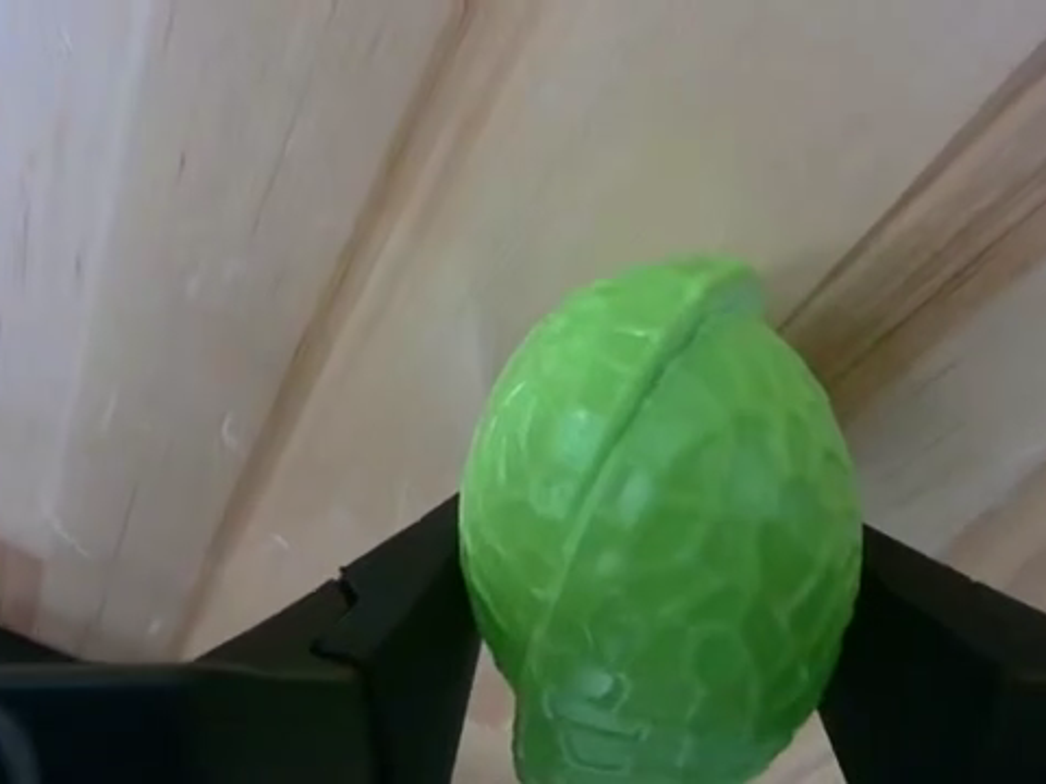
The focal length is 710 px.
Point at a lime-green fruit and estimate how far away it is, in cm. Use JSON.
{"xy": [659, 523], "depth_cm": 6.4}
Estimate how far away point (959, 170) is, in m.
0.09
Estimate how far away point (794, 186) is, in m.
0.09
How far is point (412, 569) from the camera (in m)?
0.08
